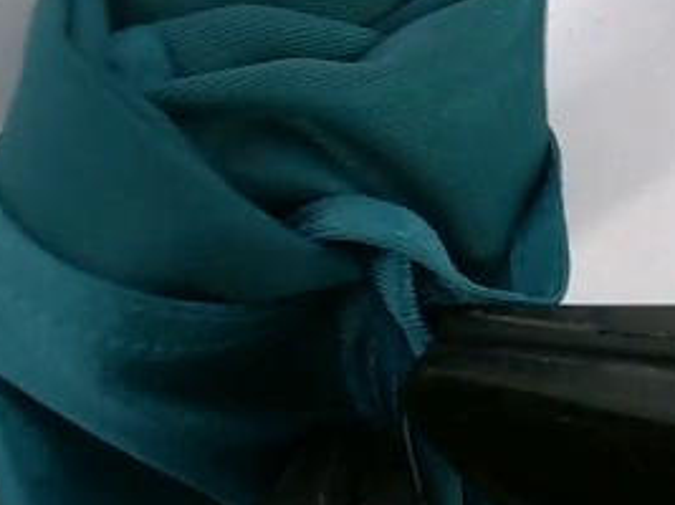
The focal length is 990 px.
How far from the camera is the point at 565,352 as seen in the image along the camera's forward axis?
10.1 cm

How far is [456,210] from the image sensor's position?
0.126 meters

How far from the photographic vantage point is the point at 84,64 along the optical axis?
0.112m

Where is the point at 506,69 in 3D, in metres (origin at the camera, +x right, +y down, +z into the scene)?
(0.022, -0.024, 0.130)

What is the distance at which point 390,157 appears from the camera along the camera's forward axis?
4.75 inches

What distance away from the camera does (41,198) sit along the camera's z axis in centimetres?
11.5

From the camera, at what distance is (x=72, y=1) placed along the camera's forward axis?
121 millimetres

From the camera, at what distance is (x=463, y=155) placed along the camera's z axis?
0.125m

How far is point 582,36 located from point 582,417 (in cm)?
10.8

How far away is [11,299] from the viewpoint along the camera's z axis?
0.117m

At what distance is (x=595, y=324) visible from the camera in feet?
0.330

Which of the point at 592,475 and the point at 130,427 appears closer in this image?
the point at 592,475

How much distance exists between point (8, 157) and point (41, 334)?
0.021 metres

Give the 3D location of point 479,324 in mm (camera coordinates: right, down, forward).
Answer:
(16, 8, 109)

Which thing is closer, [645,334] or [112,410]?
[645,334]

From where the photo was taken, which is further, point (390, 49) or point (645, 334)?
point (390, 49)

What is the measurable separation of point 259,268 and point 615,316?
0.040m

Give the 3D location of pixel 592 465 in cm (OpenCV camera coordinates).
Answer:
(2.5, 2.1, 9.6)

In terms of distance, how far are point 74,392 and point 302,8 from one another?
0.057 metres

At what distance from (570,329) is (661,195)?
11.2 centimetres
